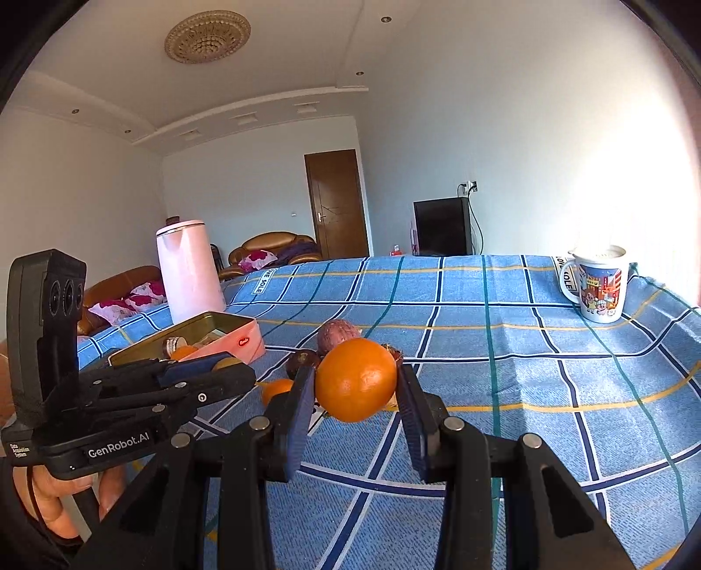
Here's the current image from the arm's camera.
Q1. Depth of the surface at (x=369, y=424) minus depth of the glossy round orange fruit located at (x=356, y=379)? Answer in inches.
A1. 3.7

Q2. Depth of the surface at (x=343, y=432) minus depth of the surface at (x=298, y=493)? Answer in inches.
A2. 2.1

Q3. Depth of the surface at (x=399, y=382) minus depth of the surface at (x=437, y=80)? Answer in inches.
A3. -53.3

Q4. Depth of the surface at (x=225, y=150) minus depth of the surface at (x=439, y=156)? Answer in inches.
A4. 70.9

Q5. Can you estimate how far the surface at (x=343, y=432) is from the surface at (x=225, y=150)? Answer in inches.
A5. 191.7

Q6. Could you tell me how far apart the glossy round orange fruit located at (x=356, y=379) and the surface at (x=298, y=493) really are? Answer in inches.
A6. 4.1

